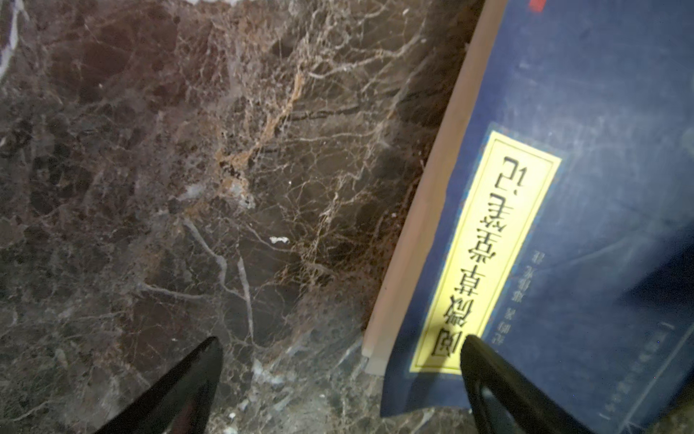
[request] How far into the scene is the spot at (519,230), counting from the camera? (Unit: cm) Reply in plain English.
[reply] From where the picture was taken, the spot at (519,230) is about 9.5 cm away.
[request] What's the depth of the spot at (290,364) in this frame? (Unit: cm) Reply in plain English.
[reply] The distance from the camera to the spot at (290,364) is 13.6 cm.
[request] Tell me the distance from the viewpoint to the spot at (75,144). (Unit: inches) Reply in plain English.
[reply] The spot at (75,144) appears at a camera distance of 5.0 in.
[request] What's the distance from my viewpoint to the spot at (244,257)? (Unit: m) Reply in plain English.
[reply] Along the camera's viewing axis, the spot at (244,257) is 0.129 m out.
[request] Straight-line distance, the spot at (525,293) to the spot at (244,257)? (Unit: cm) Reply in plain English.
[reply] The spot at (244,257) lies at a distance from the spot at (525,293) of about 13.1 cm.
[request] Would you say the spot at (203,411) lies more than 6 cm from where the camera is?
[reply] Yes
